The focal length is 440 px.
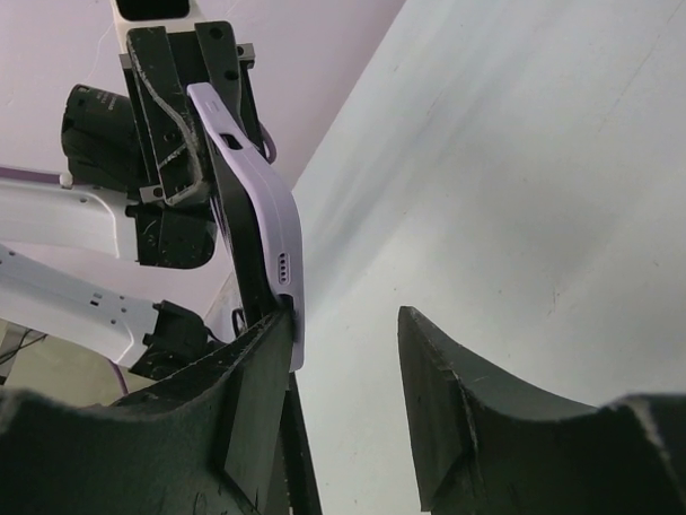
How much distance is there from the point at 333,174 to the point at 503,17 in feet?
0.91

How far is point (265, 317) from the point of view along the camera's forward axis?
129 millimetres

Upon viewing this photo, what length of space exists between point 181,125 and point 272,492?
356mm

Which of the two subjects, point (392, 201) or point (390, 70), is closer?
point (392, 201)

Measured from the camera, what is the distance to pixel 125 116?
1.026 feet

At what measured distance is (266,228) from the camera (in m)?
0.14

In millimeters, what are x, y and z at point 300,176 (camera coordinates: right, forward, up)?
(-73, 767, 140)

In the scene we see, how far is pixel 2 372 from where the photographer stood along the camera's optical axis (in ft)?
2.52

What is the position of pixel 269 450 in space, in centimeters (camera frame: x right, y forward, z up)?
(-2.1, 12.1, -5.3)

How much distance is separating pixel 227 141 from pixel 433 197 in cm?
25.8

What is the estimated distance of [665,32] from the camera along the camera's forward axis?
0.25m

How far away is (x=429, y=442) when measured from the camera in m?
0.10

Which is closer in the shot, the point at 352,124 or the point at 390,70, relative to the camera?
the point at 390,70

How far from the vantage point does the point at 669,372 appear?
7.41 inches

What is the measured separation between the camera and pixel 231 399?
8.3 cm

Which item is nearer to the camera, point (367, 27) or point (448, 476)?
point (448, 476)

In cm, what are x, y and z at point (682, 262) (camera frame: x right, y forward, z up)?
(15.6, 20.0, -0.2)

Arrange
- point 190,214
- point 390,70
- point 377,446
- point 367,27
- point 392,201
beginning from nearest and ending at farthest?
point 377,446 < point 190,214 < point 392,201 < point 390,70 < point 367,27

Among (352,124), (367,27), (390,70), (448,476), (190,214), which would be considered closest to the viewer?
(448,476)

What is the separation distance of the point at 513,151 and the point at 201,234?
10.06 inches

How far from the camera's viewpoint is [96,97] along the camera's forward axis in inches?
12.33

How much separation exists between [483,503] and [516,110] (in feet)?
1.07

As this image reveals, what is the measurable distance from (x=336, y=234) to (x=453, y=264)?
8.42 inches
